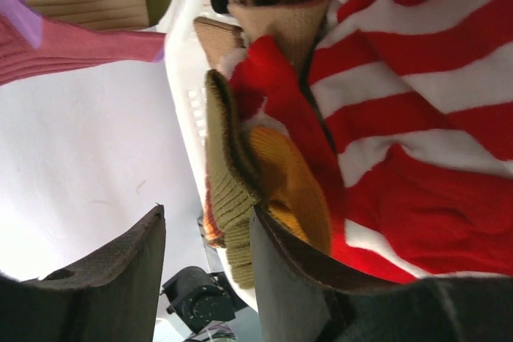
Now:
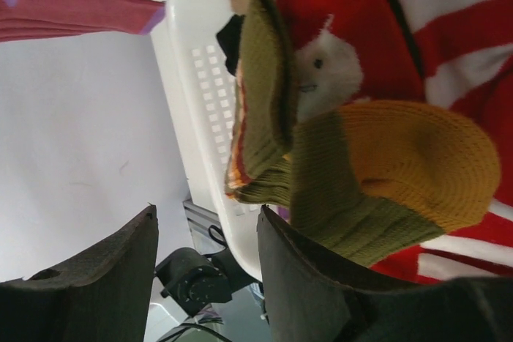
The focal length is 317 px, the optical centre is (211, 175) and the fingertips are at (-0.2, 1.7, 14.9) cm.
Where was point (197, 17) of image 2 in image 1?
[190, 63]
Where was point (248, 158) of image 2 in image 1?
[219, 215]
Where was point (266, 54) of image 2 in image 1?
[215, 123]
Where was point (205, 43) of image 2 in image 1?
[200, 85]
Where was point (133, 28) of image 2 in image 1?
[145, 57]
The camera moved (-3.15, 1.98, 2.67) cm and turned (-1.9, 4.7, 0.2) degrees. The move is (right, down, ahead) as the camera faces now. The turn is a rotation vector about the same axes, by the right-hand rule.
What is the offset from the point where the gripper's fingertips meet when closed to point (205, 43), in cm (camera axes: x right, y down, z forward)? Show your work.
In image 1: (200, 85)
Lens distortion: small
Without the rotation = (200, 85) rotated by (1.9, -4.7, -0.2) degrees = (173, 73)
Parallax in x = 173 - 205 = -32 px
Pixels from centre = 173 - 211 = -38 px
Depth = (focal length · move right - pixels from centre · move ahead) / parallax = (317 · (-3.15) - (-38) · 2.67) / (-32) = (-998.55 - (-101.46)) / (-32) = -897.09 / (-32) = 28.0 cm
Right of the camera = (x - centre x) · depth / focal length = (205 - 211) · 28.0 / 317 = -0.5 cm
Down from the camera = (y - centre y) · depth / focal length = (43 - 175) · 28.0 / 317 = -11.7 cm
From the fingertips = (right, down, depth) - fingertips = (-0.5, -11.7, 28.0) - (-0.2, 1.7, 14.9) = (-0.3, -13.4, 13.1) cm
If I closed now, would that point be between the fingertips? no
